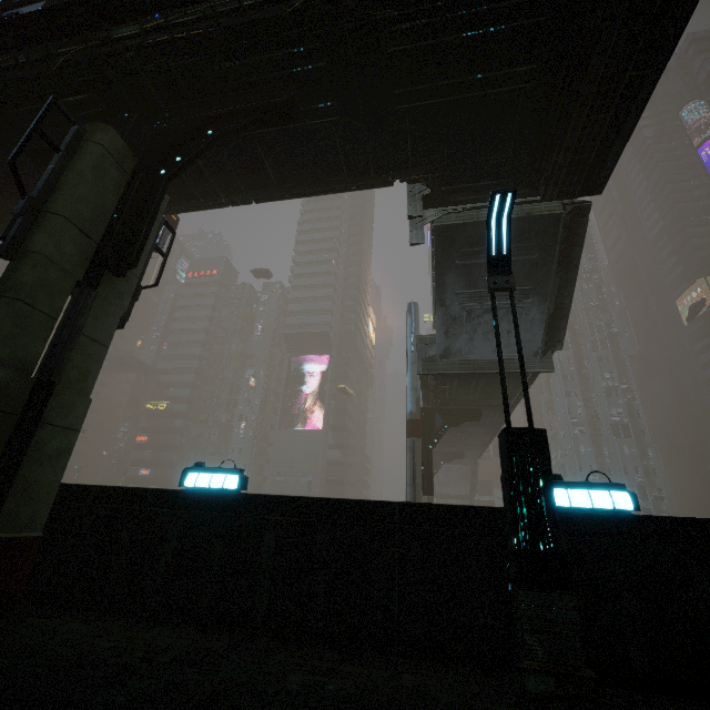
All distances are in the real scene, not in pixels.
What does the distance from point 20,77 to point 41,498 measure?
10080 mm

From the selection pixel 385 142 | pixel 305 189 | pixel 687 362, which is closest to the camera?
pixel 385 142

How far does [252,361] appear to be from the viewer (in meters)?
74.2

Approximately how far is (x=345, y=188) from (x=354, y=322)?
6203cm

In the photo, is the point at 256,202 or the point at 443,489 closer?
the point at 256,202

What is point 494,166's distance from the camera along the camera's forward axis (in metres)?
10.2

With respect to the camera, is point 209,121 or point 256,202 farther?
point 256,202

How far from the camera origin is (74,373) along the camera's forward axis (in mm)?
6793

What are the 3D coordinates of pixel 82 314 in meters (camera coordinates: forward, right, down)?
(6.82, -5.23, -0.78)

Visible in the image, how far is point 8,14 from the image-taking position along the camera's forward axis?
8461mm

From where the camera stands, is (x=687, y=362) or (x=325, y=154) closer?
(x=325, y=154)

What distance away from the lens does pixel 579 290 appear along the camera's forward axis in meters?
66.2

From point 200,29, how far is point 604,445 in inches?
2674

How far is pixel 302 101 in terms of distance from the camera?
887 centimetres

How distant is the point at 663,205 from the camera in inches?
2950

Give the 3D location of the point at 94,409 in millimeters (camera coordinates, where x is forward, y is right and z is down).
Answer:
(77188, -56564, 11940)

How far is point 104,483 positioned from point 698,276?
380 ft

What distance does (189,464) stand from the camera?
65750 millimetres

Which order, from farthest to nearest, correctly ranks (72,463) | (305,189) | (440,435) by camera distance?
(72,463) → (440,435) → (305,189)

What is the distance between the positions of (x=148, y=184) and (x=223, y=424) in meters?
65.1

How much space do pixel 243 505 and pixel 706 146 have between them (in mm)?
111423

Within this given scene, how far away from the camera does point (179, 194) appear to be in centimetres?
1176

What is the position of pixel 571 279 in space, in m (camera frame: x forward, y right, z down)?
(13.15, 8.03, -2.81)
